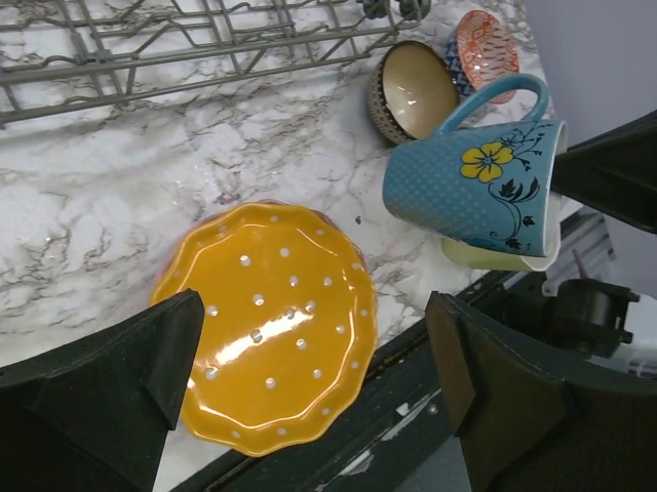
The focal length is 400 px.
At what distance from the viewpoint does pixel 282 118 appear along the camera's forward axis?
405mm

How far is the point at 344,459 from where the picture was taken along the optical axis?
0.416 m

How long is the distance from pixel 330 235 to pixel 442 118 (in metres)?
0.214

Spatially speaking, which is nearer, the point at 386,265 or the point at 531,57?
the point at 386,265

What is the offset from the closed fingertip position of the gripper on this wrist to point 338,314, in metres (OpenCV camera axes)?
(0.012, 0.039, 0.219)

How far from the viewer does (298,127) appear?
0.414 meters

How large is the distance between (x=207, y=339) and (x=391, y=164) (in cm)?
18.7

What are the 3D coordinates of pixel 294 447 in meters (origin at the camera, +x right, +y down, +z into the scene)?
(-0.037, 0.191, 0.389)

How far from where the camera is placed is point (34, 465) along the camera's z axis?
0.068m

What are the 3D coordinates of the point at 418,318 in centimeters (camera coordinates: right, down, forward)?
(10.3, 8.0, 48.1)

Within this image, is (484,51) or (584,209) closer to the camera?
(484,51)

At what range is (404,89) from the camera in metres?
0.470

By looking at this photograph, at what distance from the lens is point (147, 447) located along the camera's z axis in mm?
108

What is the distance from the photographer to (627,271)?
712 mm

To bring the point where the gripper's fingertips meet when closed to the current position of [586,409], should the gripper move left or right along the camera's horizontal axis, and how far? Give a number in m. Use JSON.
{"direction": "right", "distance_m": 0.045}

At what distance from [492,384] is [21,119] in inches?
13.99

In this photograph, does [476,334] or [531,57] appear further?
[531,57]

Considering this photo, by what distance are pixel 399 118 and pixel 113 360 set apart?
17.67 inches

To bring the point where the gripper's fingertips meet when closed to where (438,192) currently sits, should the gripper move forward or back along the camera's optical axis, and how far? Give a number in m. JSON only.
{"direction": "forward", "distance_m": 0.097}

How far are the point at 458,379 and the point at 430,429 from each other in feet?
1.332

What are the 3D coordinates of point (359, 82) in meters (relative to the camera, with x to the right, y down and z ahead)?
(0.032, -0.193, 0.459)

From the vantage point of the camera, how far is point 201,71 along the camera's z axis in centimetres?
36.7

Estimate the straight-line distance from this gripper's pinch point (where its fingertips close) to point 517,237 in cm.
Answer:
13.7

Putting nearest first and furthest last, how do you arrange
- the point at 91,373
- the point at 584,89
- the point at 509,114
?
the point at 91,373 < the point at 509,114 < the point at 584,89

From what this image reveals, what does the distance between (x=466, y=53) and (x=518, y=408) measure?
0.565 m

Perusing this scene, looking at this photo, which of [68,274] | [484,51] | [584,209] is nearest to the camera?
[68,274]

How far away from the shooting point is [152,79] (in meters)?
0.344
